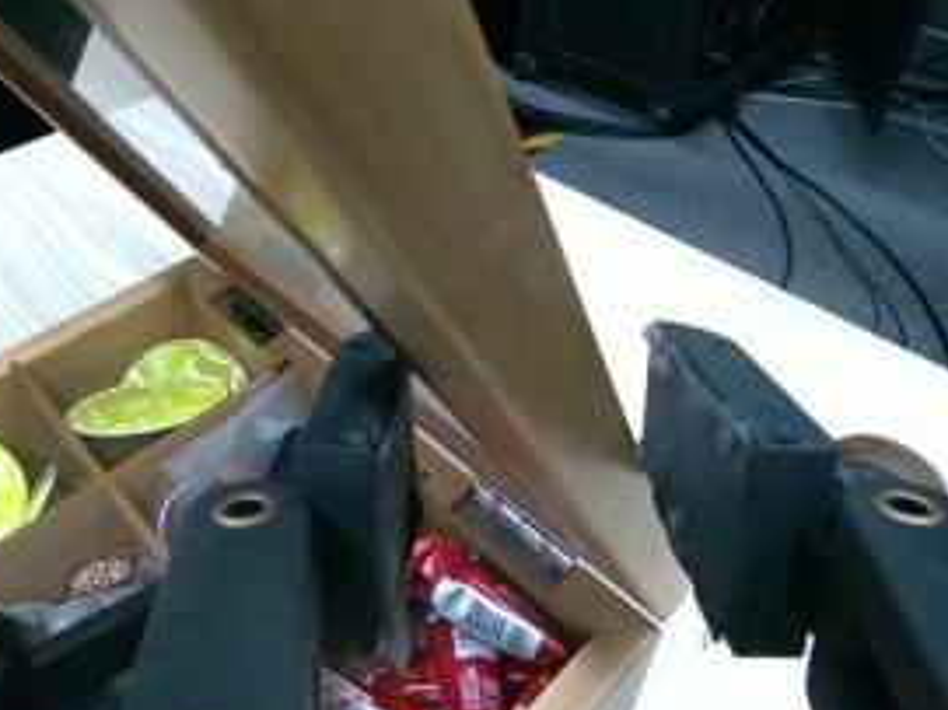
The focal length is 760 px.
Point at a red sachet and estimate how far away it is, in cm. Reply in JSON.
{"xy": [463, 585], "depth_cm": 21.0}
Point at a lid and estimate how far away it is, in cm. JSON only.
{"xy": [288, 15], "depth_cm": 4.7}
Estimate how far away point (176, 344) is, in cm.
30.2
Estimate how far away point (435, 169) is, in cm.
6.1
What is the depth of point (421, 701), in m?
0.21
